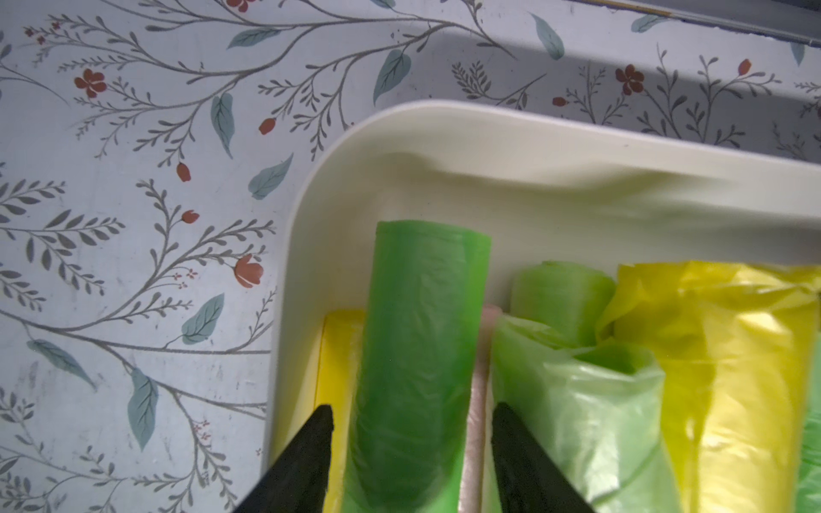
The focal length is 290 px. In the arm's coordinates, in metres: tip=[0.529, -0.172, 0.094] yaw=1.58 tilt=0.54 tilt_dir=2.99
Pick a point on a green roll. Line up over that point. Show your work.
Green roll: pixel (562, 293)
Spot straight below the gripper: (398, 357)
Offset right in the image ≈ 0.068 m
Offset up in the image ≈ 0.036 m
Image right, in the arm's axes = (cos(yaw), sin(yaw)) = (cos(1.58), sin(1.58)) = (-0.009, 1.000)
Image up, in the arm's axes = (-sin(yaw), cos(yaw)) = (-1.000, -0.009)
Move = offset right · image right + offset up · image up = 0.068 · (-0.009, 1.000) + 0.036 · (-1.000, -0.009) = (-0.037, 0.068) m
Target = tip + move = (0.529, -0.172) + (-0.037, 0.068) = (0.492, -0.104) m
Length of the move = √((-0.037)² + 0.068²) = 0.077 m
Lined up before the move (within 0.02 m)? 0.077 ≥ 0.02, so no
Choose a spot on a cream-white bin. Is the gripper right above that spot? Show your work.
Cream-white bin: pixel (577, 177)
Spot straight below the gripper: (398, 357)
Offset right in the image ≈ 0.080 m
Offset up in the image ≈ 0.086 m
Image right, in the arm's axes = (cos(yaw), sin(yaw)) = (cos(1.58), sin(1.58)) = (-0.009, 1.000)
Image up, in the arm's axes = (-sin(yaw), cos(yaw)) = (-1.000, -0.009)
Move = offset right · image right + offset up · image up = 0.080 · (-0.009, 1.000) + 0.086 · (-1.000, -0.009) = (-0.087, 0.079) m
Target = tip + move = (0.529, -0.172) + (-0.087, 0.079) = (0.442, -0.093) m
Length of the move = √((-0.087)² + 0.079²) = 0.118 m
Lined up (within 0.02 m)? 0.118 ≥ 0.02, so no
